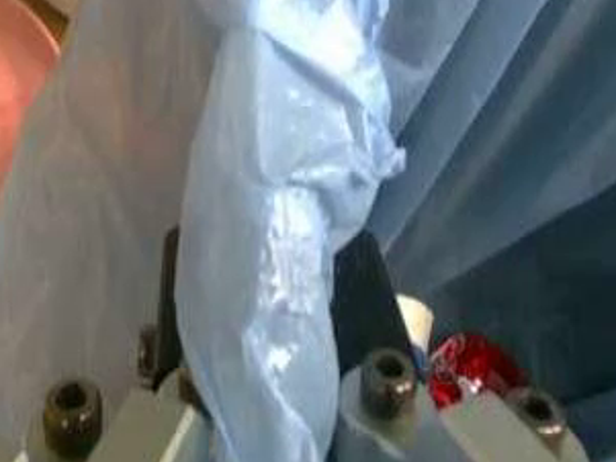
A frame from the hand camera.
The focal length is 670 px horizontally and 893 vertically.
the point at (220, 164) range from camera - 90 mm
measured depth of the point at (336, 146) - 97 mm
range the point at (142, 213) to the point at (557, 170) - 164 mm
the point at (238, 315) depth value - 88 mm
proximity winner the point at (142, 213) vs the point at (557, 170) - The point at (142, 213)
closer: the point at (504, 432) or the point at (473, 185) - The point at (504, 432)
